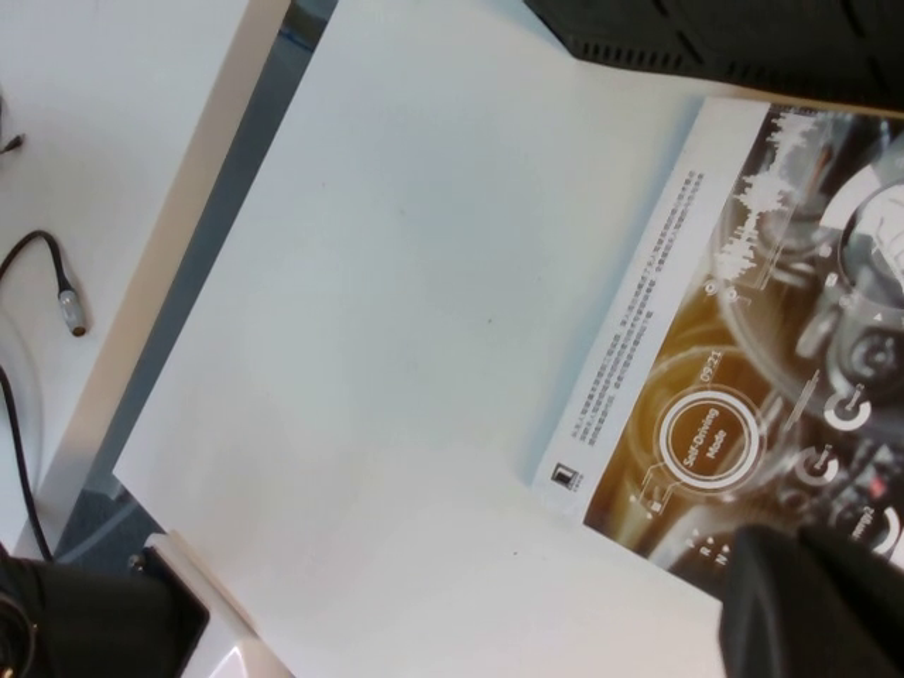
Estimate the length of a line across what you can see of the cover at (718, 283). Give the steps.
Real size ~ 20.6 cm
Opposite edges: (718, 99), (718, 595)
Size in pixels = 595 - 99 = 496 px
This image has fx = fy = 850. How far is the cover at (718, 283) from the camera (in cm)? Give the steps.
Distance from the camera = focal length * real size / size in pixels = 850 * 20.6 / 496 = 35.3 cm
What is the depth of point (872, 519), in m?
0.29
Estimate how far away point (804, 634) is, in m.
0.09
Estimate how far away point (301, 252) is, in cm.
51.8
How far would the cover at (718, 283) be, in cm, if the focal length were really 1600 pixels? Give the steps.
Distance from the camera = focal length * real size / size in pixels = 1600 * 20.6 / 496 = 66.5 cm
